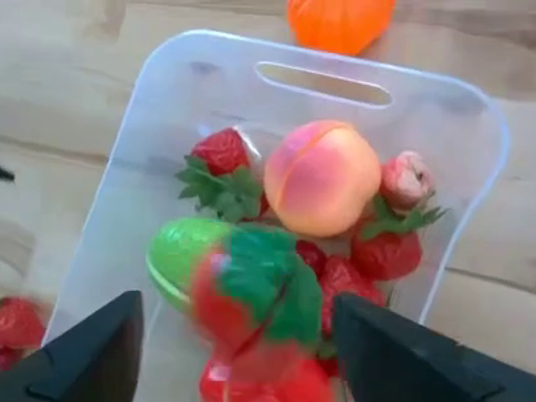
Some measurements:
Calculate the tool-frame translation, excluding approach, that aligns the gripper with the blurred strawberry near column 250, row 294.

right: 0.6 centimetres, then down: 2.3 centimetres

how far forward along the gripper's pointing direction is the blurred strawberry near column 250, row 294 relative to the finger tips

5.2 centimetres

